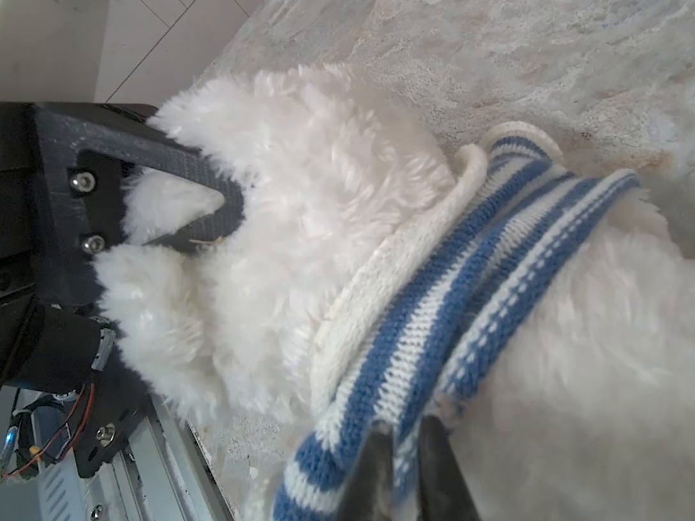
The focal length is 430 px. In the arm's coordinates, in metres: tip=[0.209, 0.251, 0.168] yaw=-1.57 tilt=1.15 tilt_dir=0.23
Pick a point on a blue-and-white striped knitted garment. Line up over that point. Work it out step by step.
Blue-and-white striped knitted garment: pixel (441, 334)
Going straight down, the gripper lands at: (538, 488)
Error right in the image ≈ 0.010 m, ignoring height (the point only appears left of the landing spot because of the viewpoint)
Error up in the image ≈ 0.023 m
Image right, in the arm's axes = (cos(yaw), sin(yaw)) = (cos(-1.57), sin(-1.57)) = (0.001, -1.000)
Image up, in the arm's axes = (-sin(yaw), cos(yaw)) = (1.000, 0.001)
Move = error right × image right + error up × image up = 0.010 × (0.001, -1.000) + 0.023 × (1.000, 0.001) = (0.023, -0.010) m
New position = tip + move = (0.209, 0.251) + (0.023, -0.010) = (0.232, 0.241) m
Distance to move = √(0.023² + (-0.010)²) = 0.025 m
Lined up to begin with (within 0.02 m)? 0.025 ≥ 0.02, so no
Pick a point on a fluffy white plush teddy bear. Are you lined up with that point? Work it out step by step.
Fluffy white plush teddy bear: pixel (679, 406)
Going straight down, the gripper lands at: (538, 488)
Error right in the image ≈ 0.060 m
Error up in the image ≈ 0.009 m
Image right, in the arm's axes = (cos(yaw), sin(yaw)) = (cos(-1.57), sin(-1.57)) = (0.001, -1.000)
Image up, in the arm's axes = (-sin(yaw), cos(yaw)) = (1.000, 0.001)
Move = error right × image right + error up × image up = 0.060 × (0.001, -1.000) + 0.009 × (1.000, 0.001) = (0.009, -0.060) m
New position = tip + move = (0.209, 0.251) + (0.009, -0.060) = (0.218, 0.191) m
Distance to move = √(0.009² + (-0.060)²) = 0.061 m
Lined up (within 0.02 m)? 0.061 ≥ 0.02, so no
